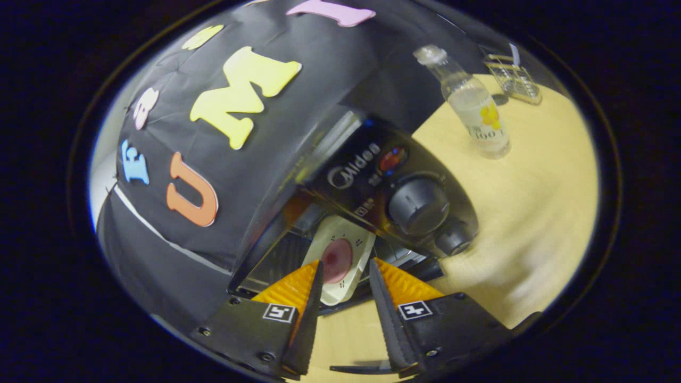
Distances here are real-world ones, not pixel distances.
1. Distance of the point at (x=341, y=314) relative to the point at (x=389, y=236)? Roughly is fine. Tell me briefly.
approx 245mm
2. Looking at this photo, what's the depth of the electric oven at pixel (x=372, y=181)? Roughly is fine. Answer in a sentence.
I'd say 82mm.
3. What is the depth value of the point at (x=346, y=148)? Roughly is fine. Tell me briefly.
Looks like 71mm.
4. distance camera the point at (x=341, y=314)
Roughly is fine. Answer in a sentence.
That's 238mm.
5. The point at (x=364, y=114) vs the point at (x=422, y=235): is the first one farther from the camera? Yes or no?
no
